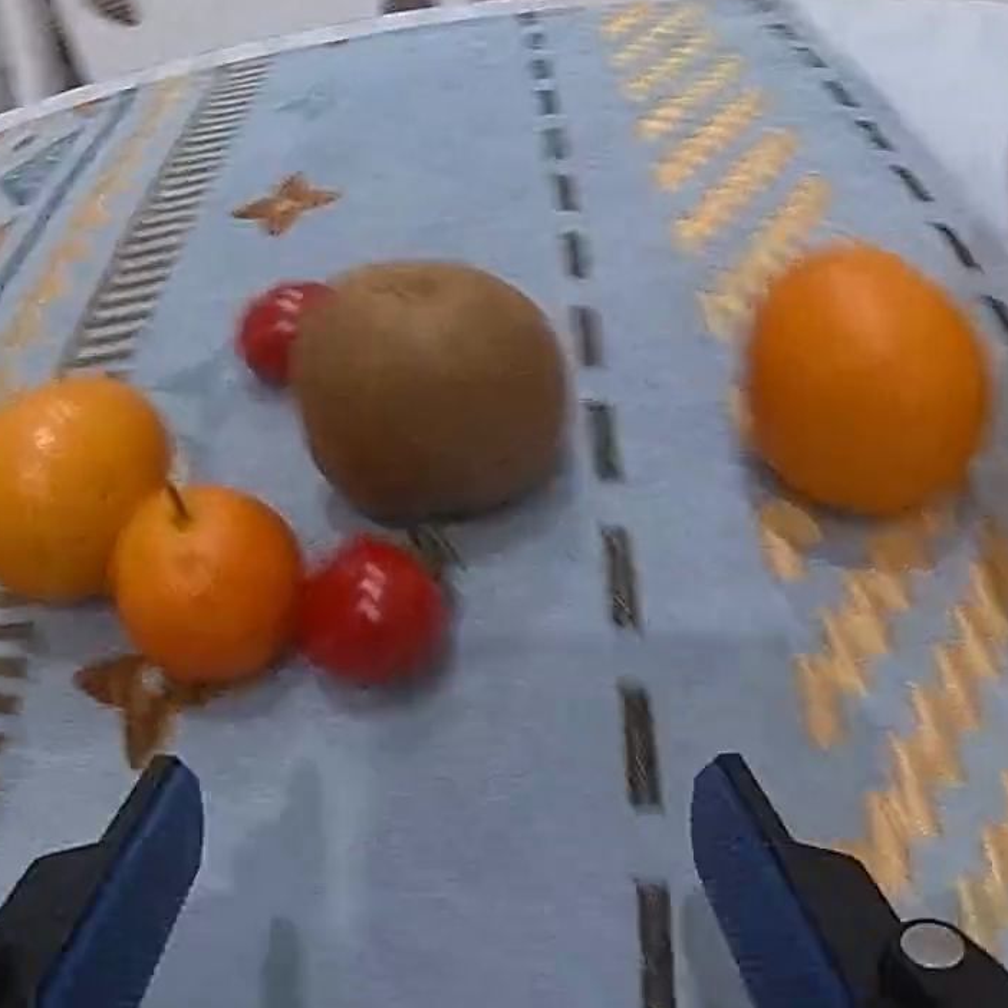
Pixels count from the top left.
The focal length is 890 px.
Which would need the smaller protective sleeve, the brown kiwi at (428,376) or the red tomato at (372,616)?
The red tomato.
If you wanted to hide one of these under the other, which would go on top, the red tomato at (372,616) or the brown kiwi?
The brown kiwi.
